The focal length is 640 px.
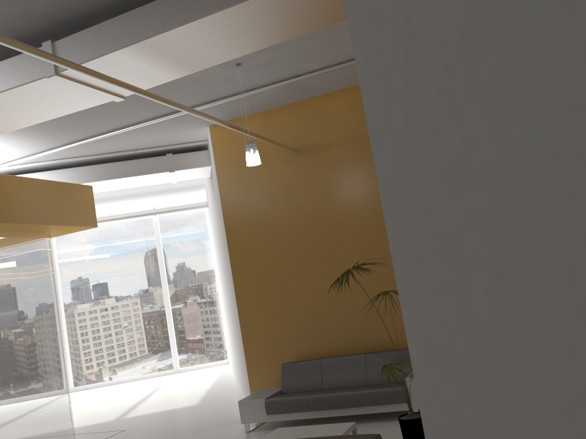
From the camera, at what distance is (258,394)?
8793 mm

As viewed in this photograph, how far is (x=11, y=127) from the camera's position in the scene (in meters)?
6.92

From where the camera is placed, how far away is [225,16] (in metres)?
5.15

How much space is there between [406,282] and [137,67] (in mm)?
4723

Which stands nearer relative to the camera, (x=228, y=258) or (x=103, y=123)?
(x=103, y=123)

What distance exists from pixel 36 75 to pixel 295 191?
14.8ft

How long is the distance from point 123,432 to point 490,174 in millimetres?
9877

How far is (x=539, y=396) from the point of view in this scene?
1.12 metres

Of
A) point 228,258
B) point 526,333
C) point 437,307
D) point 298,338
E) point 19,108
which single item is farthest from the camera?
point 228,258

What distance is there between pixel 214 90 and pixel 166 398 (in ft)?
23.5

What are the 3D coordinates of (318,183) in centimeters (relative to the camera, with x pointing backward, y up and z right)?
(-932, 53, 37)

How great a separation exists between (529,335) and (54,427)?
9584 millimetres

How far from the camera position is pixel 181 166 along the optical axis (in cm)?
1104

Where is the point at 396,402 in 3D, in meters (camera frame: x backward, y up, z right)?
(-7.72, -2.20, 1.25)

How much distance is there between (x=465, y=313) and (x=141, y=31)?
15.1ft

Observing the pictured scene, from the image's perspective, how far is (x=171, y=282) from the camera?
17.5 meters

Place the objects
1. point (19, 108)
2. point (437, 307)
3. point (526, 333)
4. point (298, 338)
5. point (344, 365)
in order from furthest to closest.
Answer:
point (298, 338) → point (344, 365) → point (19, 108) → point (437, 307) → point (526, 333)

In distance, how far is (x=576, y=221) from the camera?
0.94m

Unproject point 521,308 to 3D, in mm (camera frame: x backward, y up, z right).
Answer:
(-1138, -157, 404)

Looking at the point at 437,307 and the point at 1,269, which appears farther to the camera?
the point at 1,269

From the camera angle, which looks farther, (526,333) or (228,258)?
(228,258)

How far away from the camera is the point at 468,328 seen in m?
1.37

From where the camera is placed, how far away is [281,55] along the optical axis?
295 inches
